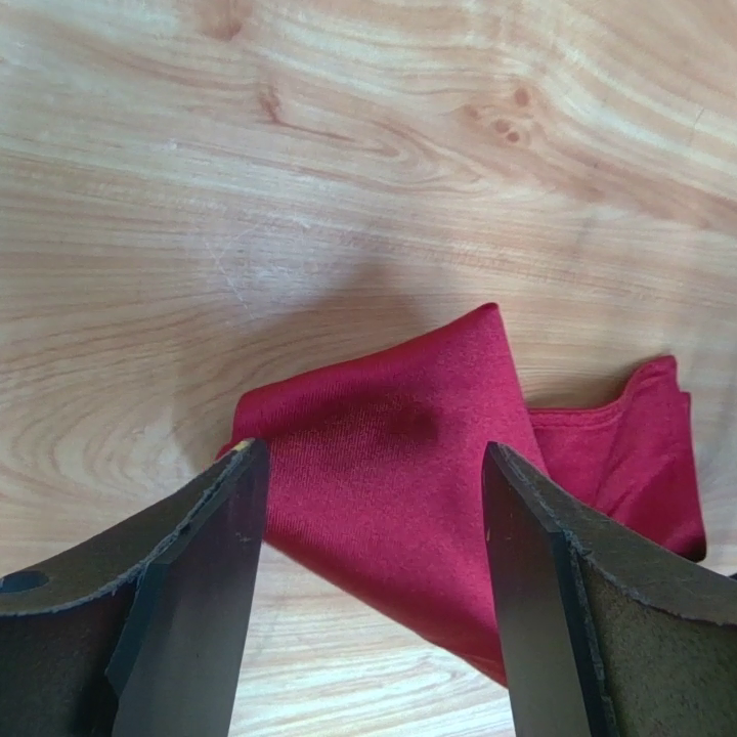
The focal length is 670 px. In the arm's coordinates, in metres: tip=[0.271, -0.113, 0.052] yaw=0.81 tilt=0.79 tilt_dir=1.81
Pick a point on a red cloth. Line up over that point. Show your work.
Red cloth: pixel (380, 423)
Going straight down, the gripper lands at: (327, 428)
Gap right in the image ~ 0.015 m
Gap up in the image ~ -0.001 m
Image right, in the arm's axes = (cos(yaw), sin(yaw)) = (cos(0.81), sin(0.81)) = (0.689, 0.724)
Image up, in the arm's axes = (-sin(yaw), cos(yaw)) = (-0.724, 0.689)
Move = gap right * image right + gap up * image up = 0.015 * (0.689, 0.724) + (-0.001) * (-0.724, 0.689) = (0.011, 0.010) m
New position = tip + move = (0.271, -0.113) + (0.011, 0.010) = (0.282, -0.103) m
Distance to move = sqrt(0.011**2 + 0.010**2) = 0.015 m
Lined up to begin with (within 0.02 m)? 0.015 < 0.02, so yes
